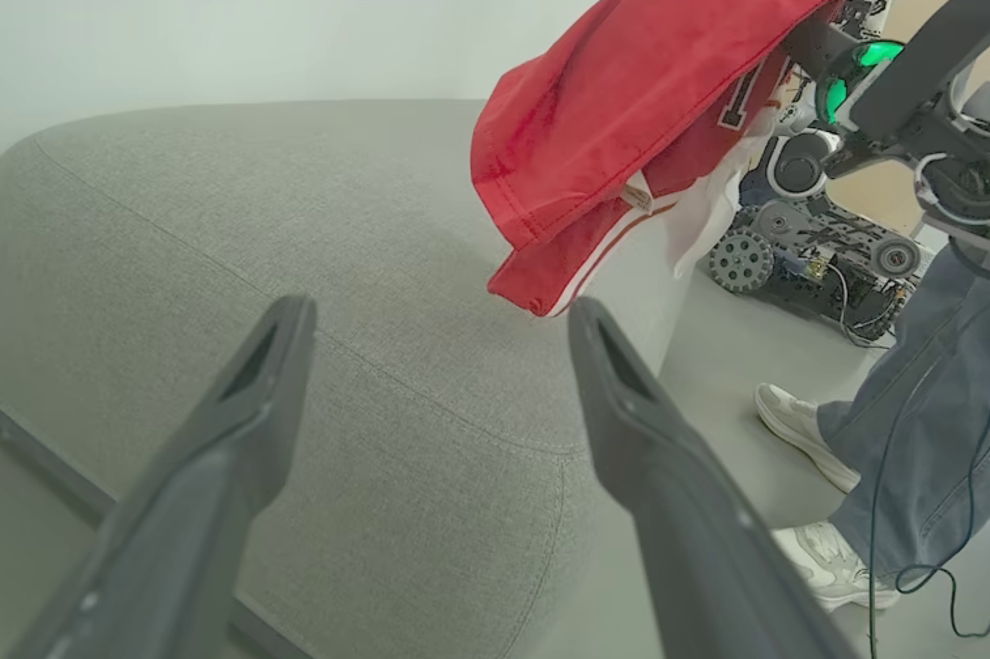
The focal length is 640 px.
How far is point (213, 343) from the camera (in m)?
0.420
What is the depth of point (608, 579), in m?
0.760
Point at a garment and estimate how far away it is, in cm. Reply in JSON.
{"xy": [929, 463], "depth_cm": 79.0}
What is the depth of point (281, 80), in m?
0.799
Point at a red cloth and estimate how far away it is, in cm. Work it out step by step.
Position in the image: (644, 90)
Endpoints: (569, 28), (703, 177)
Apparent span = sqrt((703 - 569)**2 + (177 - 28)**2) = 200 px
True span ~ 10.8 cm
Depth = focal length * true span / apparent span = 640 * 10.8 / 200 = 34.6 cm
